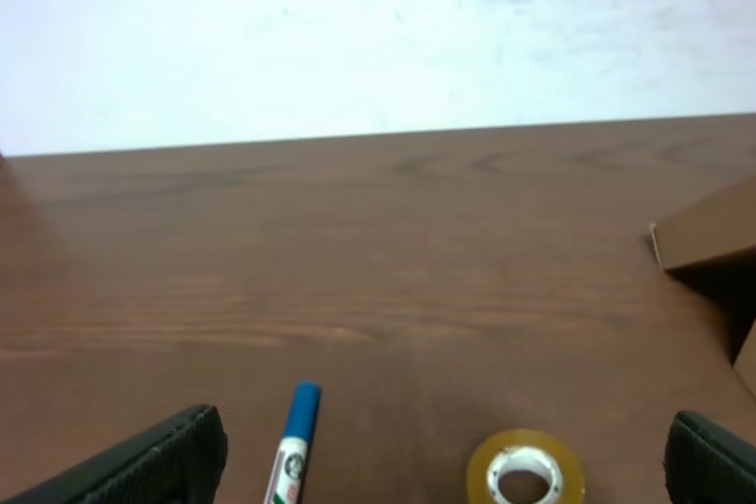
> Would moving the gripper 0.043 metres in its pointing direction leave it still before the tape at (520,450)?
yes
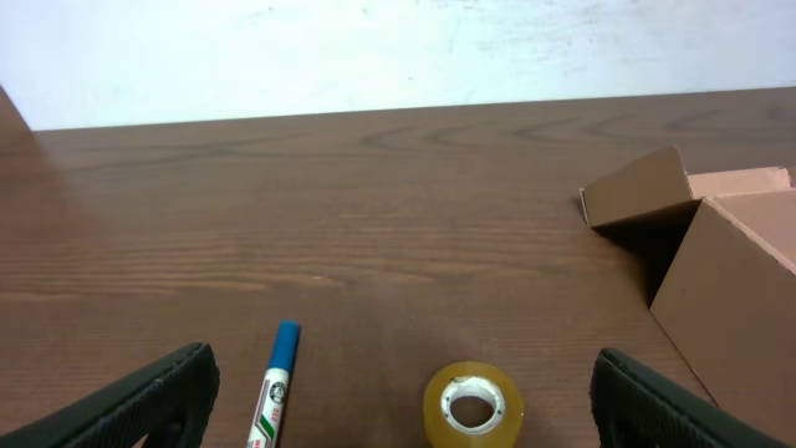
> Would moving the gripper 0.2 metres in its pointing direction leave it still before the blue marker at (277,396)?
no
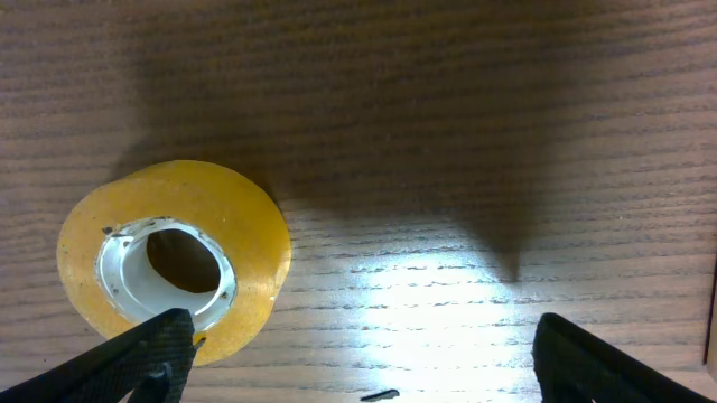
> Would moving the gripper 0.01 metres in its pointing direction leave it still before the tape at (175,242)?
yes
